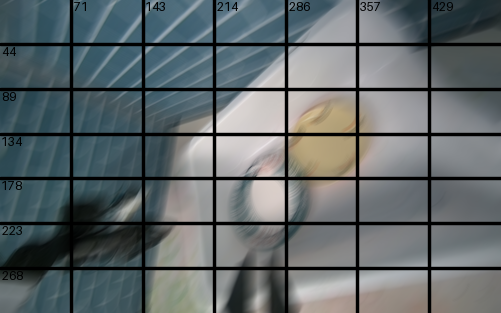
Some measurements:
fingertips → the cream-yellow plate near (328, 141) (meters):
0.303
